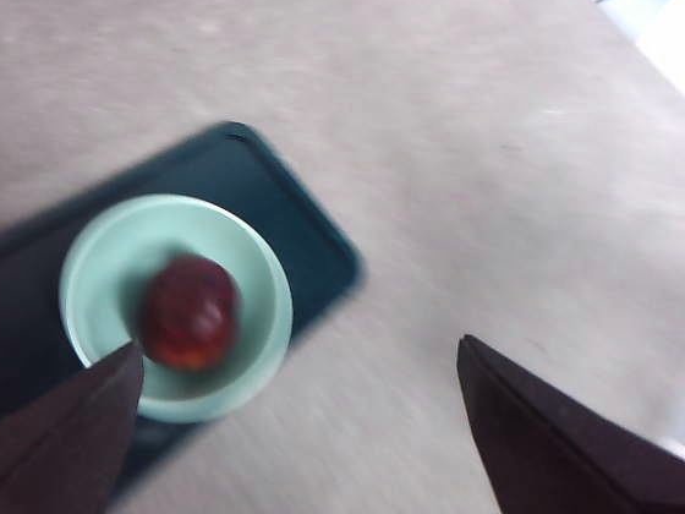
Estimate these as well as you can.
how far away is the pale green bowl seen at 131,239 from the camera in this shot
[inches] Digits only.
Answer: 13.4
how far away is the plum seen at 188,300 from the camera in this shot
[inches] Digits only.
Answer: 12.4
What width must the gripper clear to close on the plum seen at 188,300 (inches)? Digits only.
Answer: 2.1
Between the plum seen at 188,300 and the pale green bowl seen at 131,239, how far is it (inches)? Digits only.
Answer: 2.3
